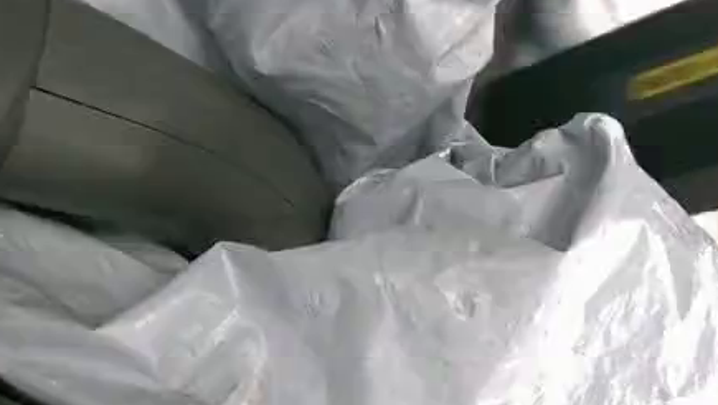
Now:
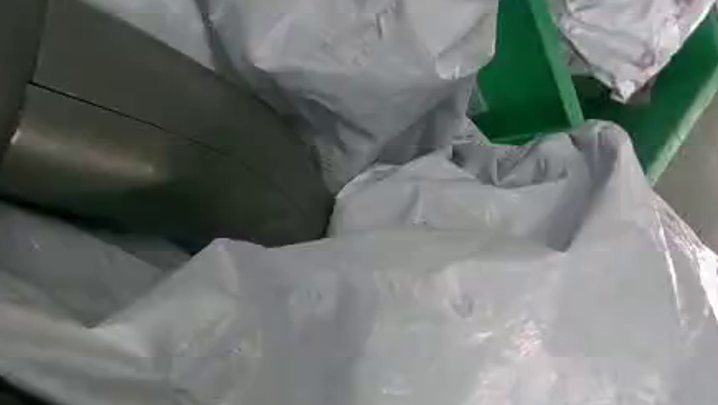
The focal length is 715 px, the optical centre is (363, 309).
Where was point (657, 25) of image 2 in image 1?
out of view
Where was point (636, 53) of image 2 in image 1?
out of view
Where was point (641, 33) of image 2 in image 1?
out of view
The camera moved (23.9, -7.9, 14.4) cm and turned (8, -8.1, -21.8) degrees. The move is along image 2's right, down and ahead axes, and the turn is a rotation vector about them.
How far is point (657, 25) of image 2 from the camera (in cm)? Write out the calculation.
Same point in image 1: out of view, so can't triangulate
Depth ≈ 45.4 cm
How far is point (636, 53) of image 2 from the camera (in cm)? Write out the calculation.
Same point in image 1: out of view, so can't triangulate
Depth ≈ 46.2 cm
